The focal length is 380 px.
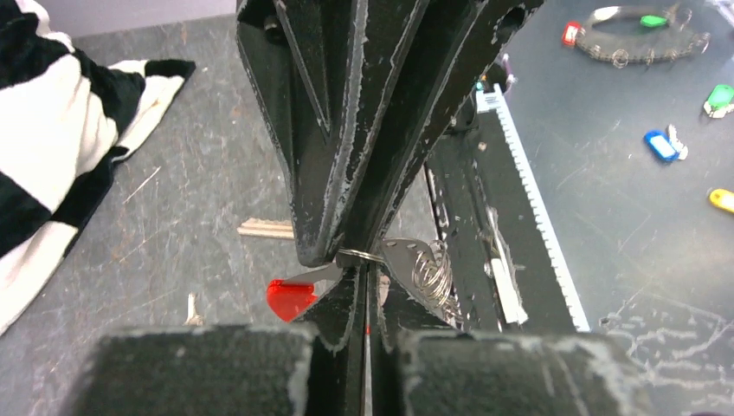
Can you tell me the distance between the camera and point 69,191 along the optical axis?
48.8 centimetres

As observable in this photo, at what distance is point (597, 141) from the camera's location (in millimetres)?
485

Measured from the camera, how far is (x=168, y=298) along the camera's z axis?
1.422 feet

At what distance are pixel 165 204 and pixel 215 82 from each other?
0.754ft

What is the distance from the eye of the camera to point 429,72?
0.096m

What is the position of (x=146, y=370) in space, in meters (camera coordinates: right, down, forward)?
(-0.019, 0.014, 0.031)

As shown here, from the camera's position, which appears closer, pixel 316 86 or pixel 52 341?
pixel 316 86

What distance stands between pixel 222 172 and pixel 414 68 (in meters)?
0.471

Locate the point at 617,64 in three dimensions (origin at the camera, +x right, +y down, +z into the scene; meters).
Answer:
(0.362, -0.214, 0.548)

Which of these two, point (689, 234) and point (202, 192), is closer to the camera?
point (689, 234)

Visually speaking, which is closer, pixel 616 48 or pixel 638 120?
pixel 638 120

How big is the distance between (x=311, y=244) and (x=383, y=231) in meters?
0.022

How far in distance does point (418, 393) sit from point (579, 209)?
0.477 m

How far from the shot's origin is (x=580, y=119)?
506 millimetres

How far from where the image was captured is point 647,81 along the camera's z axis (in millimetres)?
528

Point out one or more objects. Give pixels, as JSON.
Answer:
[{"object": "small key", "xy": [264, 228]}]

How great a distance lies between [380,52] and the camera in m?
0.082

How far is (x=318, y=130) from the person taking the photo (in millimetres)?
100
